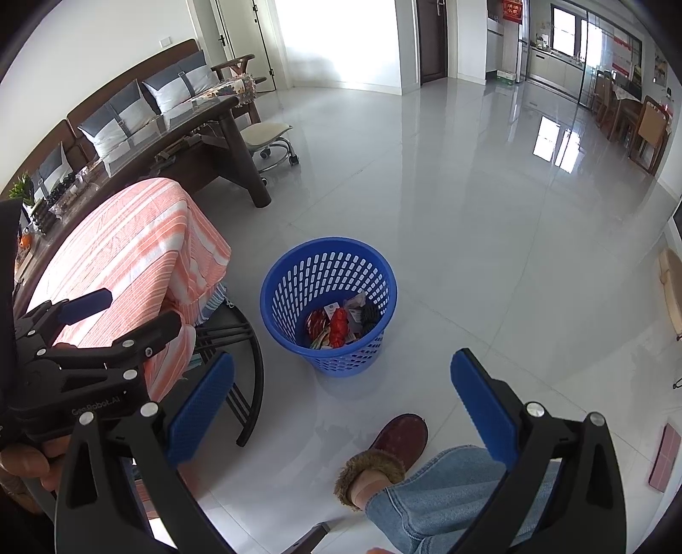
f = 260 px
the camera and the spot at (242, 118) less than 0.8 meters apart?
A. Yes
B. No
B.
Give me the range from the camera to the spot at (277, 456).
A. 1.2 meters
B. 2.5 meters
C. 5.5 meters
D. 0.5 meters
D.
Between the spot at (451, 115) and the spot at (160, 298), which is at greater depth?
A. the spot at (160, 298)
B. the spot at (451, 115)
B.
